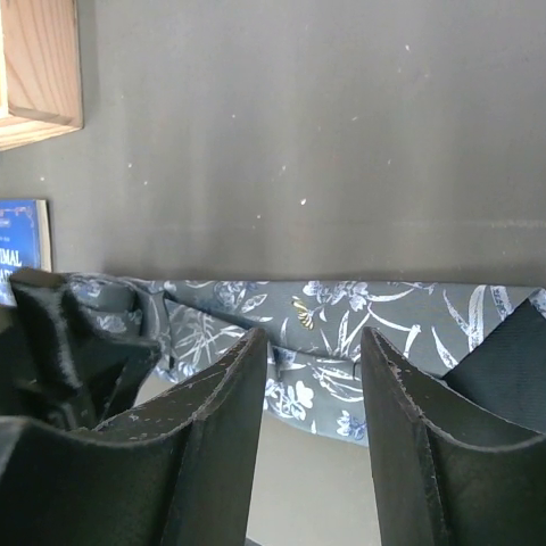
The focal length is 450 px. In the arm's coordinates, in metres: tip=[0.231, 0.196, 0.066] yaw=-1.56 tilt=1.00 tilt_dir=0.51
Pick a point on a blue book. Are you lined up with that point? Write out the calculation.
Blue book: at (11, 228)
Going straight down, the gripper lands at: (385, 320)
Gap right in the picture ≈ -0.361 m
Gap up in the picture ≈ 0.050 m
Picture right, in the arm's axes = (cos(yaw), sin(yaw)) = (cos(-1.56), sin(-1.56)) = (0.011, -1.000)
Picture up, in the arm's axes = (-sin(yaw), cos(yaw)) = (1.000, 0.011)
Move = gap right * picture right + gap up * picture up = -0.361 * (0.011, -1.000) + 0.050 * (1.000, 0.011) = (0.046, 0.362) m
Target = tip + move = (0.231, 0.196) + (0.046, 0.362) = (0.277, 0.558) m
Length of the move = sqrt(0.046^2 + 0.362^2) = 0.365 m
Lined up (within 0.02 m)? 0.365 >= 0.02, so no
